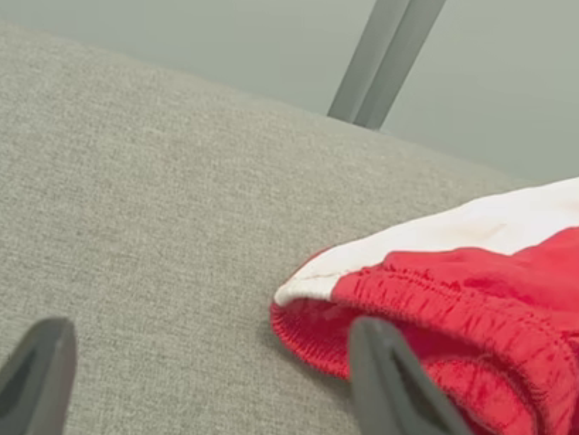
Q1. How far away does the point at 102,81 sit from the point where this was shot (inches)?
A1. Roughly 14.8 inches

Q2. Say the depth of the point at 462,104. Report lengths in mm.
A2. Roughly 812 millimeters

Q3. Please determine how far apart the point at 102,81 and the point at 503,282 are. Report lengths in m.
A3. Roughly 0.239 meters

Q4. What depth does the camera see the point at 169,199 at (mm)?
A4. Roughly 295 millimeters

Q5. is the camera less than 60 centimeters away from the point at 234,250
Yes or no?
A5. Yes

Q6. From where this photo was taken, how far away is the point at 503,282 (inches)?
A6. Roughly 9.6 inches

